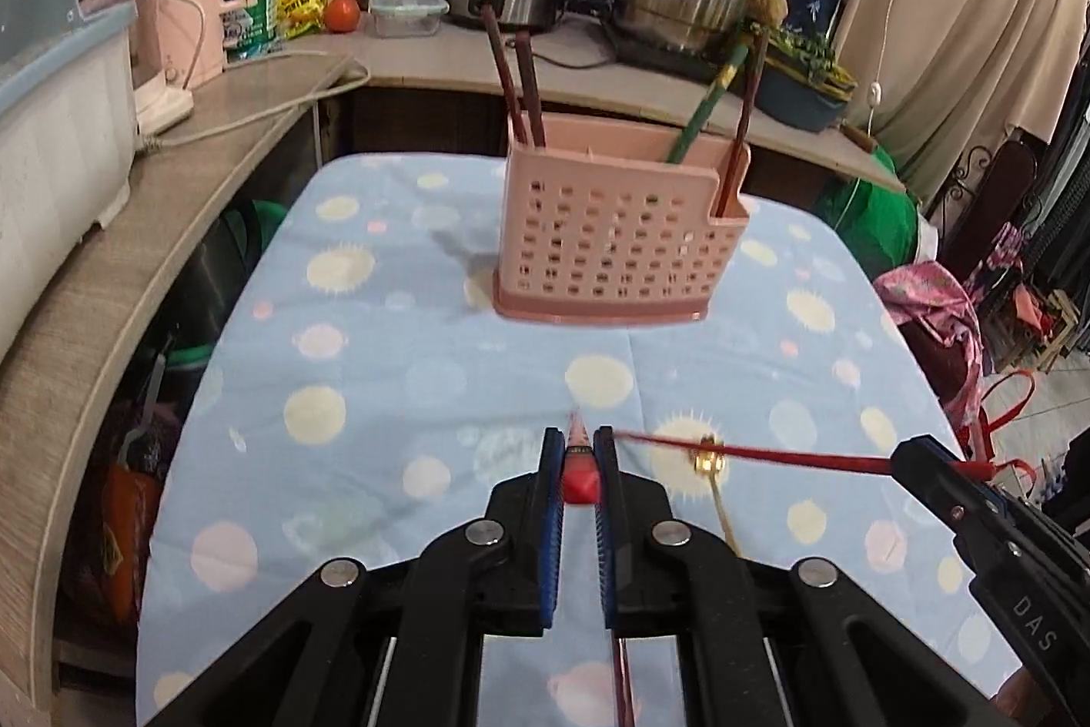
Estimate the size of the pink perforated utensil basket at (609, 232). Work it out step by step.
Actual size ≈ 16.0 cm
Edge pixels: (612, 324), (635, 122)
Size in the image = √((635 - 612)² + (324 - 122)²) = 203 px
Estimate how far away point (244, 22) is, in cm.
52.1
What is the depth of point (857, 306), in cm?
48.1
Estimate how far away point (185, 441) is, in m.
0.233
